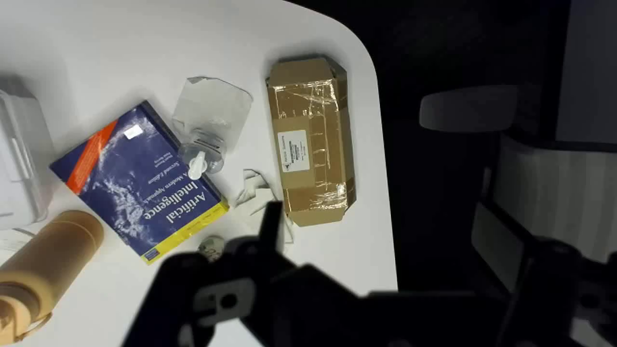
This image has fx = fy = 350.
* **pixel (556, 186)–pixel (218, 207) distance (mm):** 814
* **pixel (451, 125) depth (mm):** 819
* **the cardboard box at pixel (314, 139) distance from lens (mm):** 639
